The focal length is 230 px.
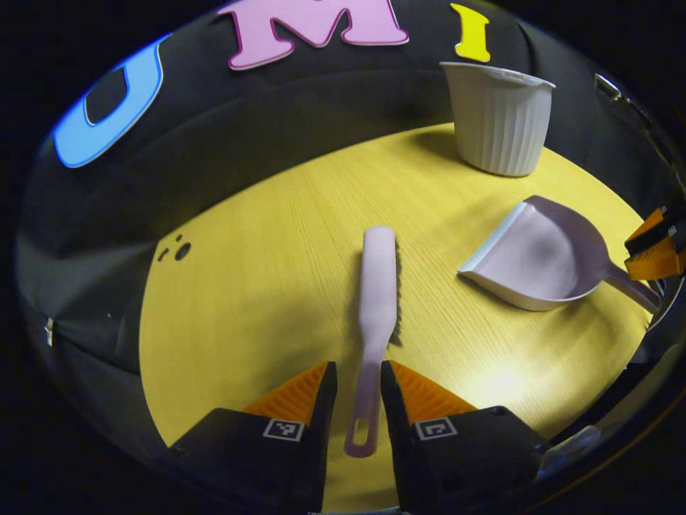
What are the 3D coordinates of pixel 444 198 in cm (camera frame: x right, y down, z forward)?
(16.2, -10.9, 33.3)

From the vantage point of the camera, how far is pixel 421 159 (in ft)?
1.361

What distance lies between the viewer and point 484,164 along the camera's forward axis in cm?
33.6

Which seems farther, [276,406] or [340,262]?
[340,262]

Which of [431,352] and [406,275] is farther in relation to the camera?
[406,275]

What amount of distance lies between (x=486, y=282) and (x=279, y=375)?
10.41 inches

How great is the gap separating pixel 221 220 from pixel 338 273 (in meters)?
0.315

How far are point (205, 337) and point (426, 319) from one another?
0.301 m

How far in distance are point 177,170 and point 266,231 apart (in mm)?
247

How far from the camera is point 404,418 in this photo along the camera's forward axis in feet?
0.239

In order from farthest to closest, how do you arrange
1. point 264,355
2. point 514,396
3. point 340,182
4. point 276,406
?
point 340,182, point 264,355, point 514,396, point 276,406

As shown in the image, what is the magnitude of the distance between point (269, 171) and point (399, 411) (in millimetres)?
520

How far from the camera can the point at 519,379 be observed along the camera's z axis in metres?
0.152

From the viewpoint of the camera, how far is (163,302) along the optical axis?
0.337 meters

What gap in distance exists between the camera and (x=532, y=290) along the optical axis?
199 millimetres

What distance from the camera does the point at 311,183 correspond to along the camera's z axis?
43.5cm

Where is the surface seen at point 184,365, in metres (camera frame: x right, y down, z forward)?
(-0.245, 0.182, 0.249)

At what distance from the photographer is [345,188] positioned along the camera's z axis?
1.317 ft

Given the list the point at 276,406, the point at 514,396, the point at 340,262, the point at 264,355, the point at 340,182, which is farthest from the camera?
the point at 340,182

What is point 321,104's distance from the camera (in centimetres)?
35.1

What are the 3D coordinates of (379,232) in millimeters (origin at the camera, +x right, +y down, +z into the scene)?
(40, -32, 249)

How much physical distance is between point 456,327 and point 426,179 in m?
0.292

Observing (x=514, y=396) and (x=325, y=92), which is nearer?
(x=514, y=396)
